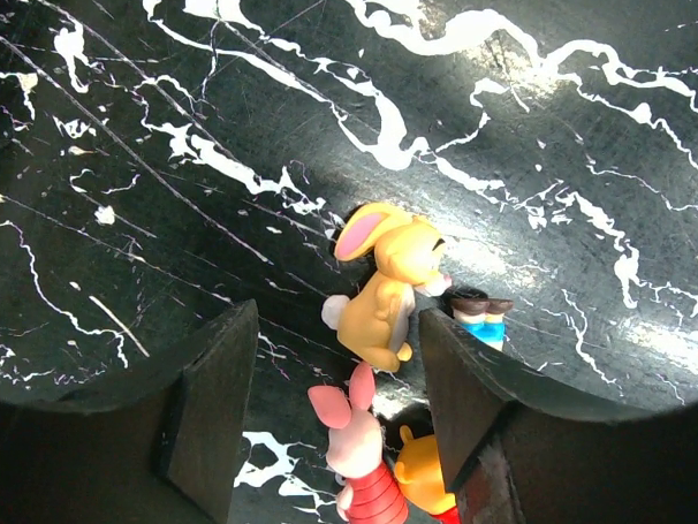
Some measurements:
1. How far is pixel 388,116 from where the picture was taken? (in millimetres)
about 155 millimetres
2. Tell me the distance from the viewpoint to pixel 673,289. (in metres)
about 0.171 metres
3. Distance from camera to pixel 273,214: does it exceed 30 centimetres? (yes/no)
no
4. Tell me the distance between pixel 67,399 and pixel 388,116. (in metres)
about 0.125 metres
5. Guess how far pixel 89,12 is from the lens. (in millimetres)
about 143 millimetres
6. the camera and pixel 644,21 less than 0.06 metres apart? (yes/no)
no
